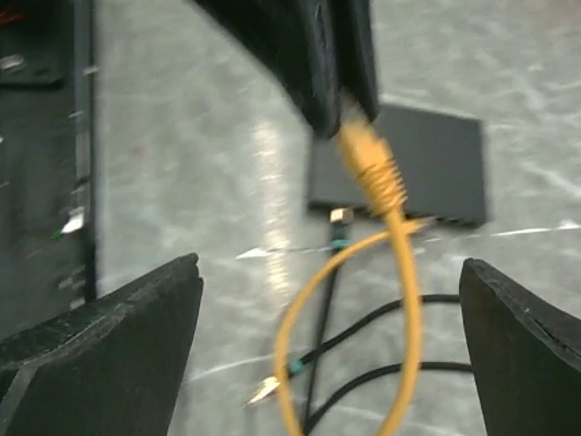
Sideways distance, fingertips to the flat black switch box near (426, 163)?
7.2 cm right
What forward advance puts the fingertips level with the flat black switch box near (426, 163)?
about 24.7 cm
